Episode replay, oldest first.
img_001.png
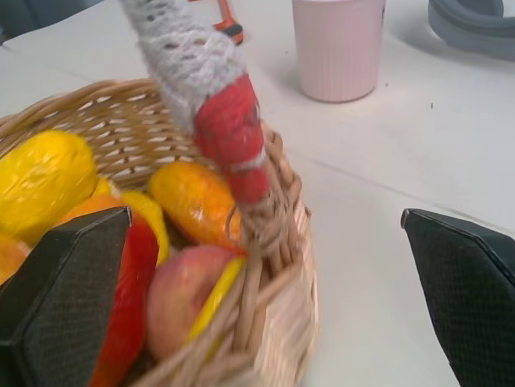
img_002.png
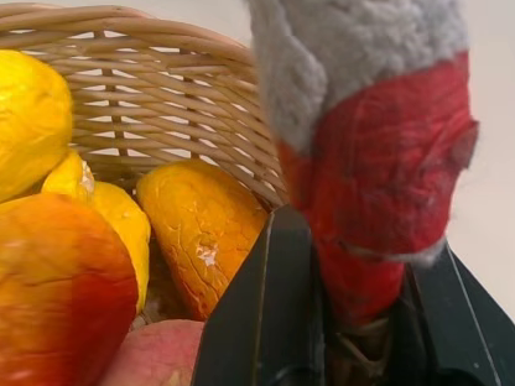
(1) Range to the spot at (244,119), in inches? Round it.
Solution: about 8 inches
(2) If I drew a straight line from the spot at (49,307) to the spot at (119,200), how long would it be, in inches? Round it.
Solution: about 3 inches
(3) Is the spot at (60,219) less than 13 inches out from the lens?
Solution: yes
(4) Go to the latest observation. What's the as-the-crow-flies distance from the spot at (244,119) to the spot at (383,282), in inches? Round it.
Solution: about 6 inches
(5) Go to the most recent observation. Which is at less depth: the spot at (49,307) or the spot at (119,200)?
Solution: the spot at (49,307)
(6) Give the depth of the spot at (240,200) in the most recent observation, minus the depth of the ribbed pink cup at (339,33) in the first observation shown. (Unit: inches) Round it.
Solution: -4 inches
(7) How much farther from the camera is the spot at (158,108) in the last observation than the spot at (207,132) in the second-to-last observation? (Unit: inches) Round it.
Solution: 5 inches
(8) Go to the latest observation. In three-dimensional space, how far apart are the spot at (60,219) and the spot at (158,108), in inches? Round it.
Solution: about 3 inches
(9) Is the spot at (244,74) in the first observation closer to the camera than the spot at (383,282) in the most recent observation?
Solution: no
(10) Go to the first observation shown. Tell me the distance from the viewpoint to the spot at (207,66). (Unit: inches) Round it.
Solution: about 3 inches
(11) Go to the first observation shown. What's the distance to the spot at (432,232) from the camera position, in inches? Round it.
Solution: about 4 inches
